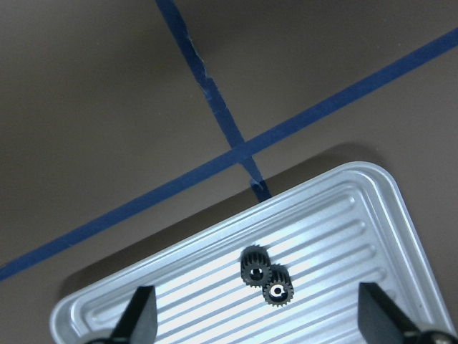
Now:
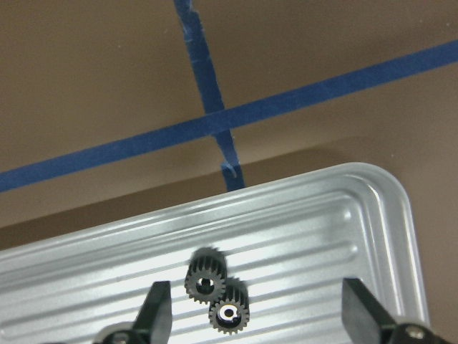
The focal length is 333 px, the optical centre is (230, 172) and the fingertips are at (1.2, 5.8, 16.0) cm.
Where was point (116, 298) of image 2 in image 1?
[191, 297]
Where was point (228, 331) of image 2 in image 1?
[280, 304]
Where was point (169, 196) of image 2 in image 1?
[216, 213]
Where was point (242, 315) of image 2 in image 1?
[288, 290]
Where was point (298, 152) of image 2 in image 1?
[305, 162]
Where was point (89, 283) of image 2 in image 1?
[169, 289]
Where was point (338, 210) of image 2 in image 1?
[345, 198]
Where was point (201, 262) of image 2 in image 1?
[250, 257]
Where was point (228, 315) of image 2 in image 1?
[278, 292]
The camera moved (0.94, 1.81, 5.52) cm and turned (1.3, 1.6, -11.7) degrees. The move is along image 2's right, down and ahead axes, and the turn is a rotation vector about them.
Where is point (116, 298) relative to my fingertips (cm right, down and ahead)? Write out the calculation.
Match in image 1: (191, 297)
Lens distortion: small
With the camera's turn undone = (191, 297) rotated by (-1.3, -1.6, 11.7) degrees = (156, 295)
Parallax in x = 156 - 116 = 40 px
Pixels from centre = 156 - 230 = -74 px
Depth = (focal length * move right - pixels from centre * move ahead) / parallax = (333 * 0.94 - (-74) * 5.52) / 40 = (313.02 - (-408.48)) / 40 = 721.5 / 40 = 18.0 cm
Right of the camera = (x - centre x) * depth / focal length = (116 - 230) * 18.0 / 333 = -6.2 cm
Down from the camera = (y - centre y) * depth / focal length = (298 - 172) * 18.0 / 333 = 6.8 cm
From the fingertips = (right, down, depth) - fingertips = (-6.2, 6.8, 18.0) - (1.2, 5.8, 16.0) = (-7.4, 1.0, 2.0) cm
Would closing now pinch that exact spot? no
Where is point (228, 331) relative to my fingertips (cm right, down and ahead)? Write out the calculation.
Match in image 1: (280, 304)
Lens distortion: small
With the camera's turn undone = (280, 304) rotated by (-1.3, -1.6, 11.7) degrees = (242, 319)
Parallax in x = 242 - 228 = 14 px
Pixels from centre = 242 - 230 = 12 px
Depth = (focal length * move right - pixels from centre * move ahead) / parallax = (333 * 0.94 - 12 * 5.52) / 14 = (313.02 - 66.24) / 14 = 246.78 / 14 = 17.6 cm
Right of the camera = (x - centre x) * depth / focal length = (228 - 230) * 17.6 / 333 = -0.1 cm
Down from the camera = (y - centre y) * depth / focal length = (331 - 172) * 17.6 / 333 = 8.4 cm
From the fingertips = (right, down, depth) - fingertips = (-0.1, 8.4, 17.6) - (1.2, 5.8, 16.0) = (-1.3, 2.6, 1.6) cm
Would closing now pinch that exact spot? no
